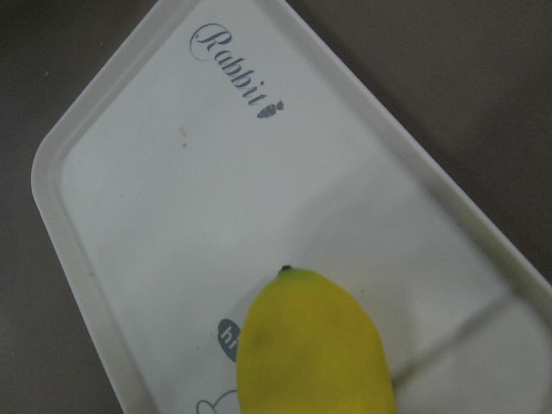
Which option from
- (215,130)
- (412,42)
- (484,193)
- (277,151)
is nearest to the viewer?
(484,193)

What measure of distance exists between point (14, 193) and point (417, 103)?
31.4 centimetres

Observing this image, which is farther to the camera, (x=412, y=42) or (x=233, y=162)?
(x=233, y=162)

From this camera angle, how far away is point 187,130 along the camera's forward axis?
25.1cm

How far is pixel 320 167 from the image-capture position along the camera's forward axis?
0.687 feet

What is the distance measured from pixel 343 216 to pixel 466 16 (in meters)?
0.110

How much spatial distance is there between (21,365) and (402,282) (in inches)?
11.32

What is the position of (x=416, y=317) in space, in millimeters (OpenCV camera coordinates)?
(63, 51, 181)

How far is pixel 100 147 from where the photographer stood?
284 mm

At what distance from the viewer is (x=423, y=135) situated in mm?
190

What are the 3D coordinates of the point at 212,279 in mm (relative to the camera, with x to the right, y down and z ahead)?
(-37, 43, 231)

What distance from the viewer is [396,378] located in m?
0.181

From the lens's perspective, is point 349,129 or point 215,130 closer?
point 349,129

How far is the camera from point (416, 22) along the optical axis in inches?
7.76

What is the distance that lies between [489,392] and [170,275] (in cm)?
17.7

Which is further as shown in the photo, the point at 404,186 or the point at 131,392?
the point at 131,392

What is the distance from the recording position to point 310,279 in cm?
18.6

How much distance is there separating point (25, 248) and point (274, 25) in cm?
25.2

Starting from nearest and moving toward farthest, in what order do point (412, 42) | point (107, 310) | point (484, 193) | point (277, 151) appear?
point (484, 193) → point (412, 42) → point (277, 151) → point (107, 310)

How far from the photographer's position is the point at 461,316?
0.567 ft

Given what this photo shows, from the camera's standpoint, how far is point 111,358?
9.82 inches

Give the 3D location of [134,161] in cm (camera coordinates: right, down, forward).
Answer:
(-9.6, -3.0, 26.9)

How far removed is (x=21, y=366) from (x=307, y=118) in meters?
0.280
